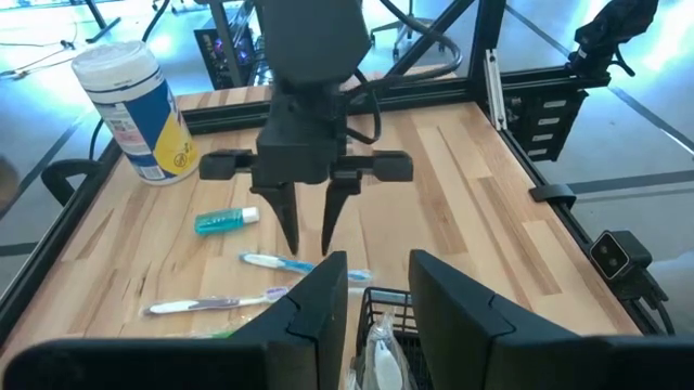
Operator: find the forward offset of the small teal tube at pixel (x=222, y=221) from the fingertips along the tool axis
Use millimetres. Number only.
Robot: 371
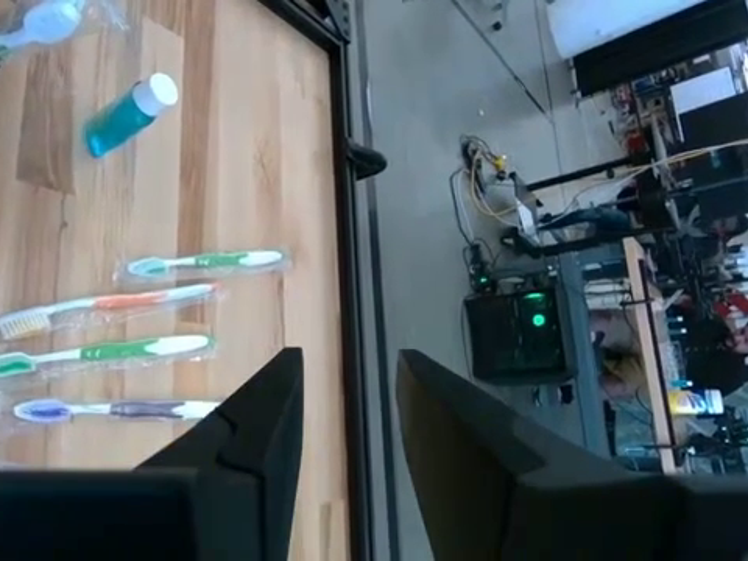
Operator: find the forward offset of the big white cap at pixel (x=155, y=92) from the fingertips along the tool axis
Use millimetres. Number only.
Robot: 257
